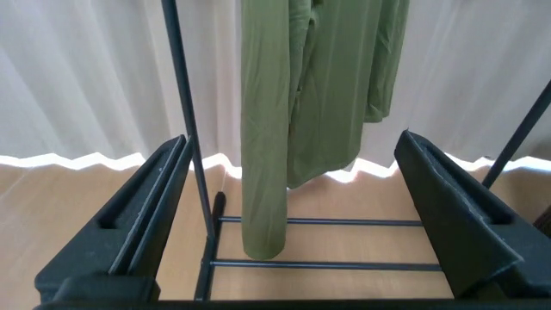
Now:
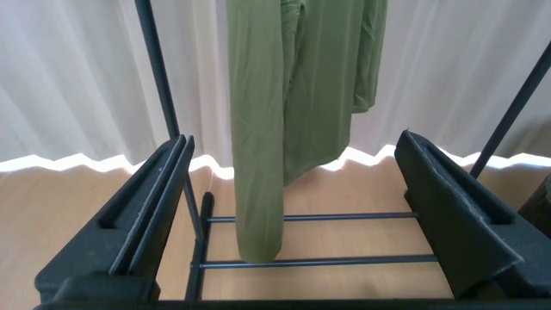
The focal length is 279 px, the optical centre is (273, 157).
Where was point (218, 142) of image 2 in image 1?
[232, 141]
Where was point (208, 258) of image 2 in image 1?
[218, 256]
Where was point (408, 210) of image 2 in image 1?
[417, 219]
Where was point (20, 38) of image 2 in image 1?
[50, 40]
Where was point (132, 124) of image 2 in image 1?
[149, 123]
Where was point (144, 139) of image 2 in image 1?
[161, 138]
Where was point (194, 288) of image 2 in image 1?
[203, 285]
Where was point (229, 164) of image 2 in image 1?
[239, 163]
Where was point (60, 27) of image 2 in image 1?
[88, 31]
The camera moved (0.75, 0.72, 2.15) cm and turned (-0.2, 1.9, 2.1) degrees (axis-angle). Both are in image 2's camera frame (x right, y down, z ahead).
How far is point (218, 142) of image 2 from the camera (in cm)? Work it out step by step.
In image 1: (232, 141)
Lens distortion: small
With the camera's turn undone = (232, 141) rotated by (0.2, -1.9, -2.1) degrees = (222, 142)
Disparity in x = 222 − 218 = 4 px, too small to triangulate
Depth ≈ 101.7 cm
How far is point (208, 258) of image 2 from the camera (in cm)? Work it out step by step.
In image 1: (218, 256)
Lens distortion: small
With the camera's turn undone = (218, 256) rotated by (0.2, -1.9, -2.1) degrees = (212, 258)
Disparity in x = 212 − 208 = 4 px, too small to triangulate
Depth ≈ 80.3 cm
